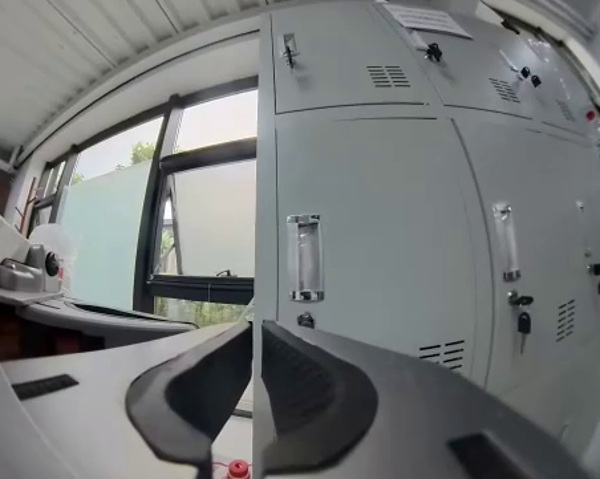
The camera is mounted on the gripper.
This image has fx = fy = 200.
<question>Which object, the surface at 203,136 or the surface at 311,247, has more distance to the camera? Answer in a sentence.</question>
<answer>Of the surface at 203,136 and the surface at 311,247, the one with the larger depth is the surface at 203,136.</answer>
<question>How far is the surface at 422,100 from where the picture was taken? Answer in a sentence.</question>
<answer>As far as I can tell, the surface at 422,100 is 275 mm from the camera.</answer>
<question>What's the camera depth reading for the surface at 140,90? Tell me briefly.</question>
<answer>The depth of the surface at 140,90 is 1042 mm.</answer>
